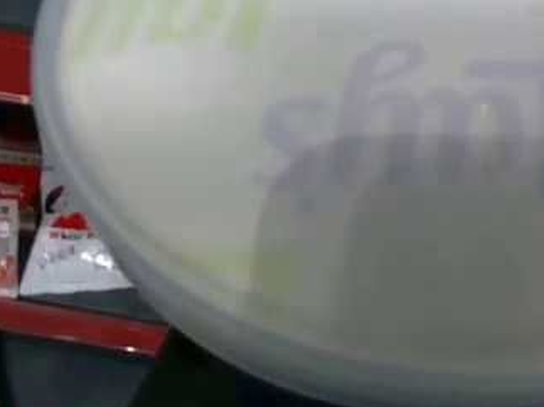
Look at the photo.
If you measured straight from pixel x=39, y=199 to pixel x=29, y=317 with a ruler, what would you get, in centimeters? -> 14.9 centimeters
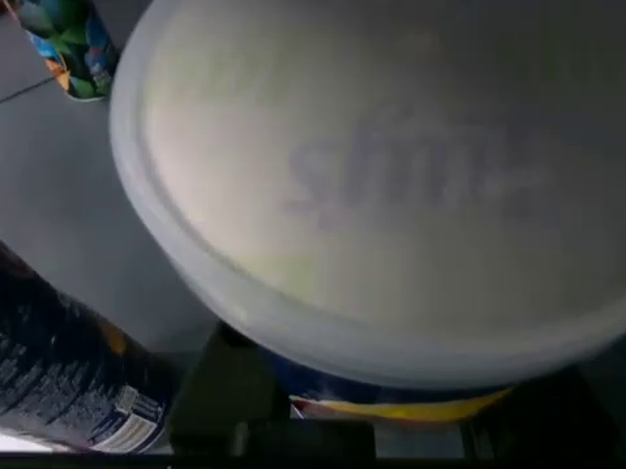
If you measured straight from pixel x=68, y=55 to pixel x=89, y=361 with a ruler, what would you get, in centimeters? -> 33.8 centimeters
